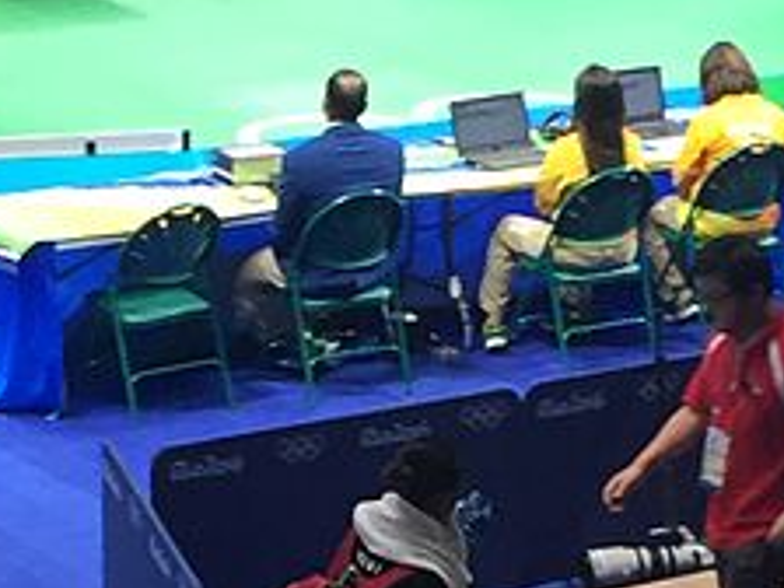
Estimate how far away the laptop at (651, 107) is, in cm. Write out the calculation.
Edges: (646, 65), (660, 139)
True size ≈ 32.6 cm
Apparent size = sqrt((660 - 646)^2 + (139 - 65)^2) = 75 px
Focal length ≈ 3410 px
Distance = focal length * true size / apparent size = 3410 * 32.6 / 75 = 1482.2 cm
